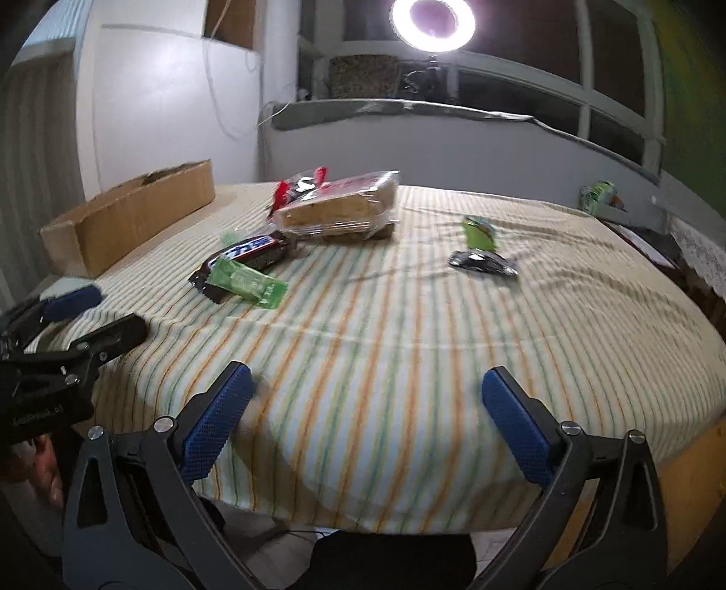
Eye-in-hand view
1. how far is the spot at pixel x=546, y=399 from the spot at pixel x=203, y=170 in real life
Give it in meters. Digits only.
0.437
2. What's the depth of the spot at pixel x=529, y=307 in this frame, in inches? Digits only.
6.1
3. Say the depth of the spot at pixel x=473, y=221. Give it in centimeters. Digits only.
23.3
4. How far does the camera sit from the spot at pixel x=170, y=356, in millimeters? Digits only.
113
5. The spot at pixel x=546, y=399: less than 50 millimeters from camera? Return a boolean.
False
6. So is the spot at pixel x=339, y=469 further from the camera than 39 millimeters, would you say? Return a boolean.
True
